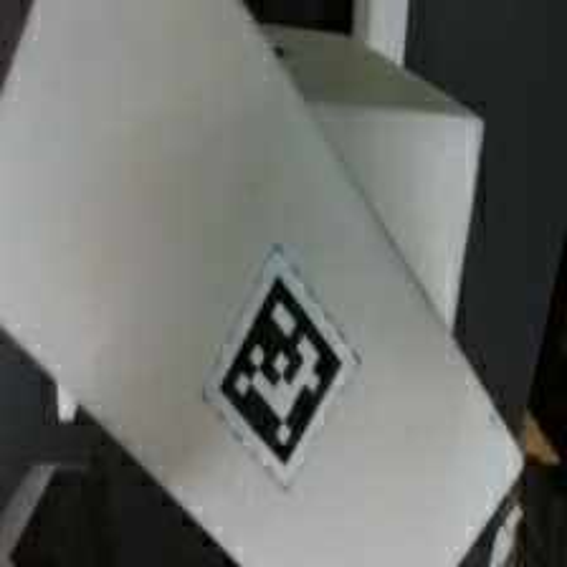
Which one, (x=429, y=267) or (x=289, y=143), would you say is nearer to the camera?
(x=289, y=143)

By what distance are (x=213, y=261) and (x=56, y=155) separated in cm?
2.9

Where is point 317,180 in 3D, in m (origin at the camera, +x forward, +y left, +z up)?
(0.078, -0.006, 0.011)

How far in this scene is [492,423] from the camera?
0.312ft

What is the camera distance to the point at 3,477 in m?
0.270

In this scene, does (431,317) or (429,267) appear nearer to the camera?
(431,317)

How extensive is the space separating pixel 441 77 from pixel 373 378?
19.6 cm

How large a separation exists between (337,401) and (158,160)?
0.047 meters

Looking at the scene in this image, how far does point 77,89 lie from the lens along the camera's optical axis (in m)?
0.069

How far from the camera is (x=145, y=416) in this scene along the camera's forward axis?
0.275 feet

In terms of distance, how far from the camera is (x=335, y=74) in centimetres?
13.7

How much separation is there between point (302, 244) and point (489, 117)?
8.97 inches

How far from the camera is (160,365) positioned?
0.082 meters

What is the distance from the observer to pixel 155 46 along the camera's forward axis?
6.9 cm

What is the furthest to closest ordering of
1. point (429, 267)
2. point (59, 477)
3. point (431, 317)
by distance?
1. point (429, 267)
2. point (431, 317)
3. point (59, 477)

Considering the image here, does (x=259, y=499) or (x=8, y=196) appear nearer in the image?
(x=8, y=196)

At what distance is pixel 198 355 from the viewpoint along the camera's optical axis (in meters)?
0.082

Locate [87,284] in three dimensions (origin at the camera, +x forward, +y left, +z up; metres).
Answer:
(0.076, 0.038, -0.001)

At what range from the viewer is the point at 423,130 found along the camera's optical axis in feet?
0.369

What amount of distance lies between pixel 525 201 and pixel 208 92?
273 millimetres

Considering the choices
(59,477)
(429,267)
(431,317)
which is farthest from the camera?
(429,267)

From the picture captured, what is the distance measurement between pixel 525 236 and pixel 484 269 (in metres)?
0.031

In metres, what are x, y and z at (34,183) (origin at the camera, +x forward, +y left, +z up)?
(0.071, 0.045, 0.009)
